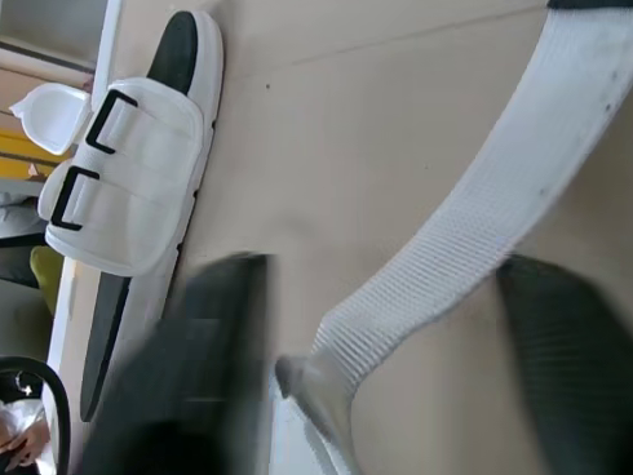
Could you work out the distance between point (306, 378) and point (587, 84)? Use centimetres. ~7.5 centimetres
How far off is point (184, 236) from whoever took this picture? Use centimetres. ~29.1 centimetres
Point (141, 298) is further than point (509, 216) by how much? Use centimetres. ~20.3 centimetres
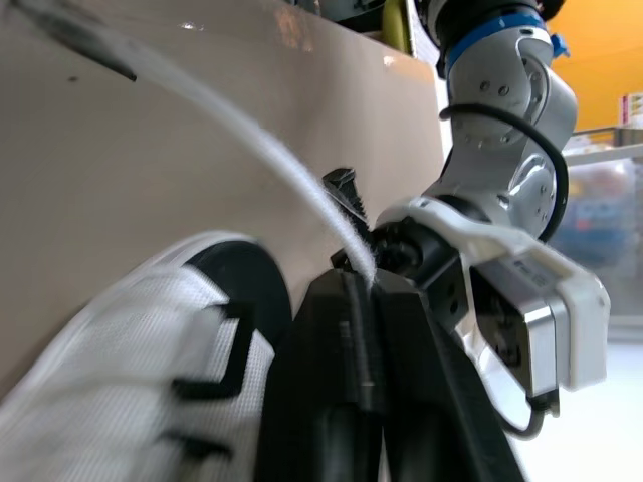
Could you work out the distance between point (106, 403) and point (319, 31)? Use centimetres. ~25.7 centimetres
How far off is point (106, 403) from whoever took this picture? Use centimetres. ~8.6 centimetres
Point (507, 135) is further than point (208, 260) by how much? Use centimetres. ~4.9 centimetres
